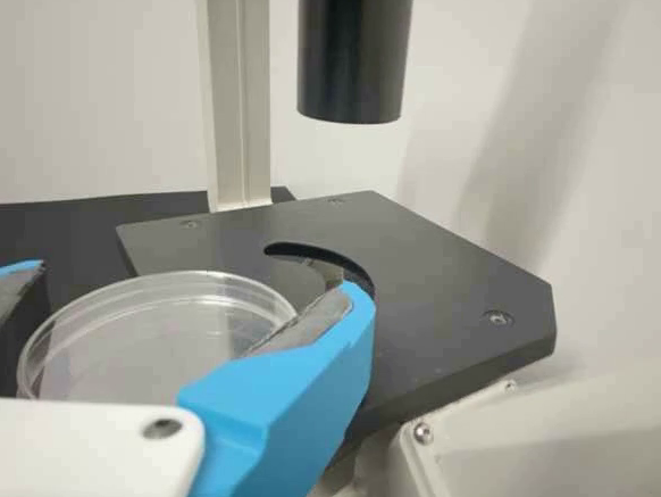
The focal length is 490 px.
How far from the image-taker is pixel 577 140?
0.316 m

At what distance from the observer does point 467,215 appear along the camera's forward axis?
0.438m

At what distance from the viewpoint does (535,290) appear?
255mm

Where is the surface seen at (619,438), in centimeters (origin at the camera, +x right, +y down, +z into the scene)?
(6.7, 4.4, 11.5)

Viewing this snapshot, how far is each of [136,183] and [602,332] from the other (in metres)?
0.848

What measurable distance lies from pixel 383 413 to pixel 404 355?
1.22 inches

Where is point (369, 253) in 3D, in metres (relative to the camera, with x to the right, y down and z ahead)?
(0.023, 0.003, 0.289)

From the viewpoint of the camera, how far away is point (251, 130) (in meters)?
0.369

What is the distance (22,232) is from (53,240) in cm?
6.2

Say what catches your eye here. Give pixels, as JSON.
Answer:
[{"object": "dish", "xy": [139, 339]}]

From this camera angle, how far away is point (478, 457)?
0.156m

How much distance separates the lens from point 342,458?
0.823 ft

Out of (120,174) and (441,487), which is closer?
(441,487)

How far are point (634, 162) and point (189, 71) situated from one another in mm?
791

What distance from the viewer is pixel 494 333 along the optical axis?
0.215 meters

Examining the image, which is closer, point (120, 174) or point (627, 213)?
point (627, 213)

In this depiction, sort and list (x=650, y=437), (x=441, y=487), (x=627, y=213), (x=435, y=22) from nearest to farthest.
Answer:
(x=650, y=437) → (x=441, y=487) → (x=627, y=213) → (x=435, y=22)

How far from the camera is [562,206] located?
0.335 m
